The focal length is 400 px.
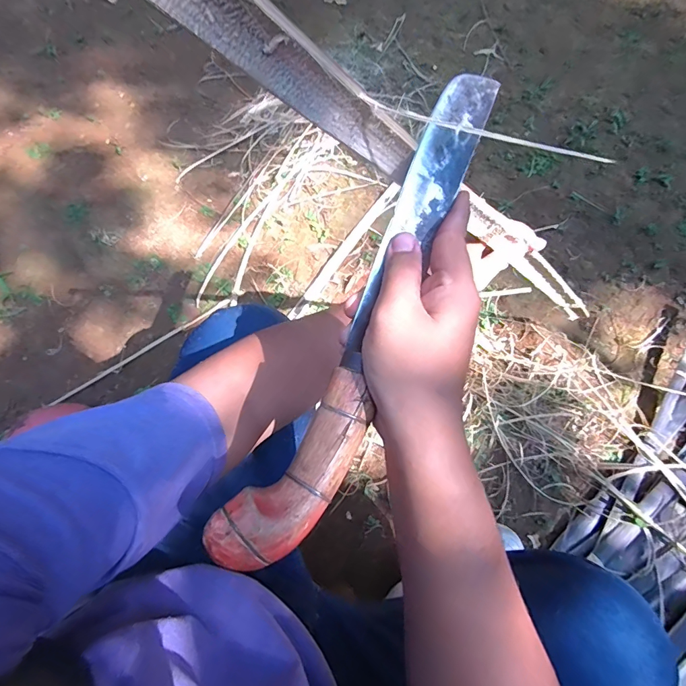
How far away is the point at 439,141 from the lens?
270 millimetres

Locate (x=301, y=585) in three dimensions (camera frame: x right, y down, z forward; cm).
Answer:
(-4.7, 27.5, 45.4)

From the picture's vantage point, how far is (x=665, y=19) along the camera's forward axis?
1.391 metres

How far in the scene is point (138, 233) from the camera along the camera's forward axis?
3.247 ft

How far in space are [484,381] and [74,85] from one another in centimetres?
140.2

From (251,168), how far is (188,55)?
21.52 inches

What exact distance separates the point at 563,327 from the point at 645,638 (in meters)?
0.715

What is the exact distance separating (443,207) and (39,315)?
1007mm

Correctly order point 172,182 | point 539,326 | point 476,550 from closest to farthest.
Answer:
point 476,550 < point 539,326 < point 172,182

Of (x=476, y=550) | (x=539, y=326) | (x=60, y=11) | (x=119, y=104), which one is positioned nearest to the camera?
(x=476, y=550)

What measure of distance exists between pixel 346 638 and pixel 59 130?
4.530 ft

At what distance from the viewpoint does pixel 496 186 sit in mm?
1081

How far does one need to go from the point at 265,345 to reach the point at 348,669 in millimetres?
344

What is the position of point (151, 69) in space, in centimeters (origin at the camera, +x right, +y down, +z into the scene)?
(-58.1, -83.2, 121.9)

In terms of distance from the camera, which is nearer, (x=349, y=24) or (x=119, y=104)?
(x=119, y=104)

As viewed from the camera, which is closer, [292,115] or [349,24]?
[292,115]

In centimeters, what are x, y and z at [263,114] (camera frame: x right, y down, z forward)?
(-22.2, -63.5, 111.5)

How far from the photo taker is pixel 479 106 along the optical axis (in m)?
0.279

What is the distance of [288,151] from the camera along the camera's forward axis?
1.076m

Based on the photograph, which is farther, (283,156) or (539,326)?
(283,156)

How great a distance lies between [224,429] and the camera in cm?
31.2

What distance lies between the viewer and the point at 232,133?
1.093 meters

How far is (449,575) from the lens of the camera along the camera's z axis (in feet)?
0.696
